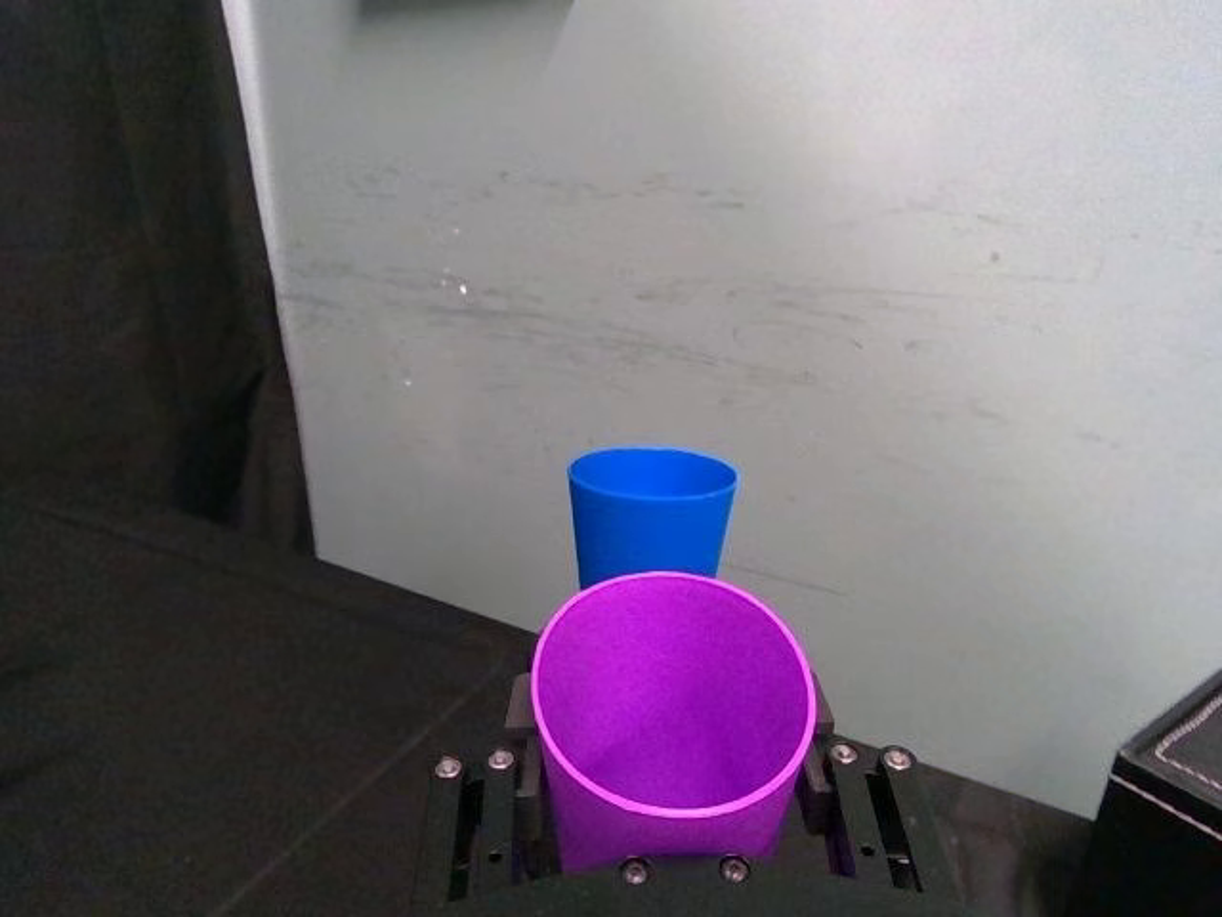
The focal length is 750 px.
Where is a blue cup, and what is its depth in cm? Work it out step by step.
Location: (650, 518)
Endpoints: (571, 520), (733, 505)
Size in the image = √((733 − 571)² + (520 − 505)²) = 163 px
Actual size ≈ 5.9 cm
Depth = focal length × actual size / size in the image = 750 × 5.9 / 163 = 27.1 cm
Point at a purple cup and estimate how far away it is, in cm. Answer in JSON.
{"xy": [671, 723], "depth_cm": 17.3}
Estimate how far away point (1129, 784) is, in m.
0.265
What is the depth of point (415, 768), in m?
0.377
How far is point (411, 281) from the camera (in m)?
0.842
